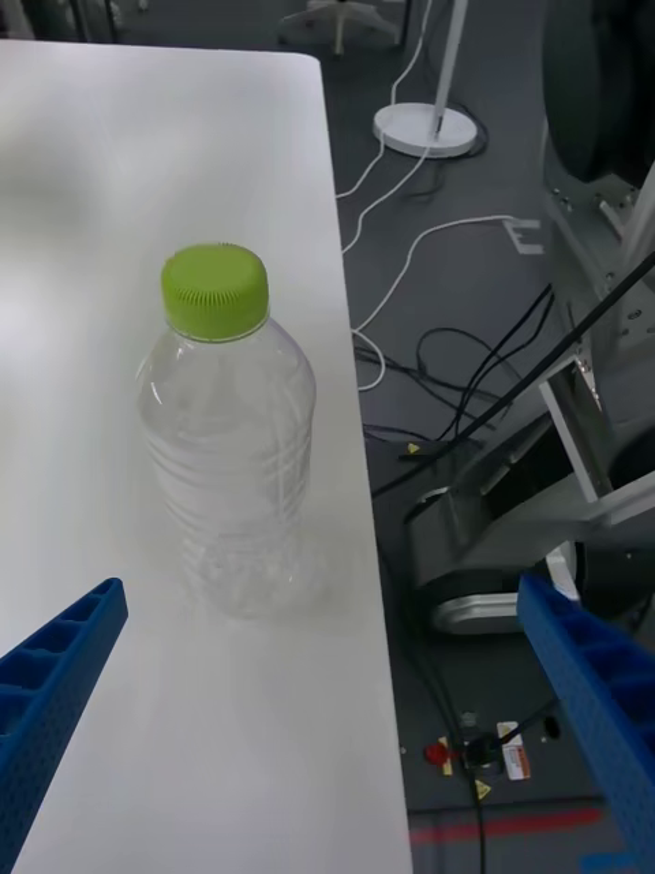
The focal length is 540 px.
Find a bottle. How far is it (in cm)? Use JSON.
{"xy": [225, 414], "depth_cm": 17.2}
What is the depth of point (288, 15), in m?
3.266
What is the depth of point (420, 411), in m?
1.366
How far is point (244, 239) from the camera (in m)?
0.523
